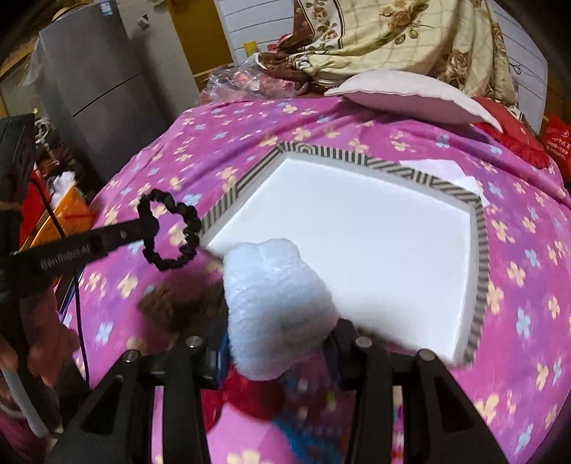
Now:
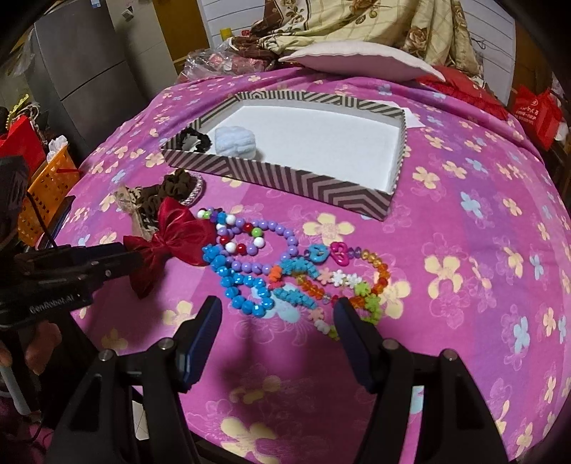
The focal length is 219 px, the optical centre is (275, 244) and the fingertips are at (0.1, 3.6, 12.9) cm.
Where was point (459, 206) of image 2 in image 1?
[513, 328]
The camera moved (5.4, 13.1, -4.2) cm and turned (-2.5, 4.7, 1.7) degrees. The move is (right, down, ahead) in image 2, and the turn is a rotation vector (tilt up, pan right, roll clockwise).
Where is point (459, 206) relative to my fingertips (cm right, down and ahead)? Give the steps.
In image 1: (513, 328)
Lens distortion: too large to triangulate
Depth by eye: about 18.8 cm
Right of the camera: about 21.7 cm
Down from the camera: about -4.5 cm
Offset = (right, down, depth) - fingertips = (21.7, -4.5, 18.8) - (0.1, 3.6, 12.9) = (21.6, -8.1, 5.9) cm
If I closed now, would that point be between the fingertips? no
